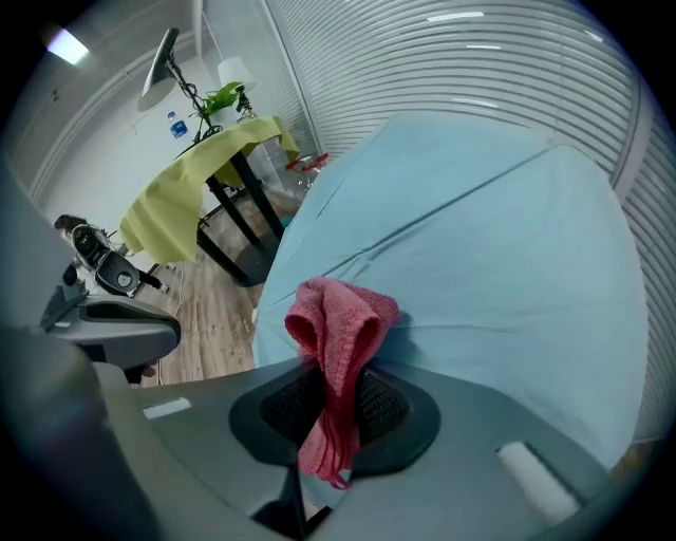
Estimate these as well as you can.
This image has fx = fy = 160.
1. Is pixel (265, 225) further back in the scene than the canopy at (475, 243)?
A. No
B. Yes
B
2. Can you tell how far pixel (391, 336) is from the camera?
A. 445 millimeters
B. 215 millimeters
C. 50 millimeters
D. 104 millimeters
D
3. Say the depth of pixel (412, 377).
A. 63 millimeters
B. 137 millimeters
A
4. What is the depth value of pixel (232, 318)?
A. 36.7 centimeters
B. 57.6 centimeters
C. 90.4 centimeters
C
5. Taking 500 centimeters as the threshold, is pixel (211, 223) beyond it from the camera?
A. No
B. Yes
A
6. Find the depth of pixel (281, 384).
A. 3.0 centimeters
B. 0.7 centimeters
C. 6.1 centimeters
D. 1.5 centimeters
C
